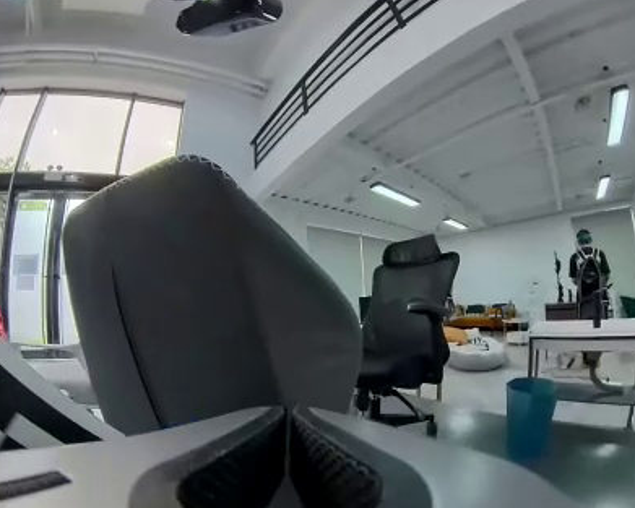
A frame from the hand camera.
point <205, 83> or point <198, 322> in front ... point <198, 322>
point <388, 159> depth from viewpoint ... 341cm
point <361, 86> camera range ... 213cm
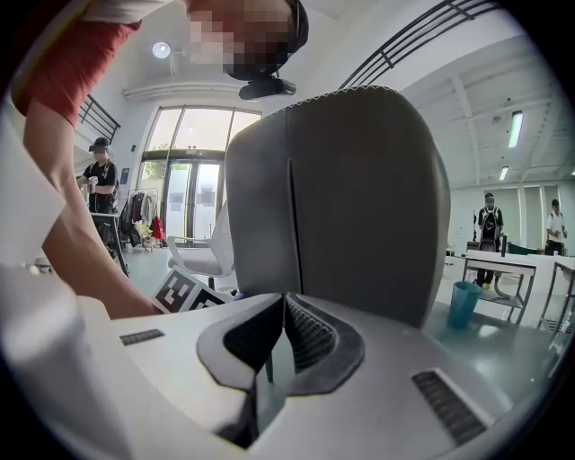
point <234, 185> or point <344, 163> in front ... point <344, 163>
point <340, 128> depth from viewpoint ... 12cm
point <211, 115> camera range ... 338cm
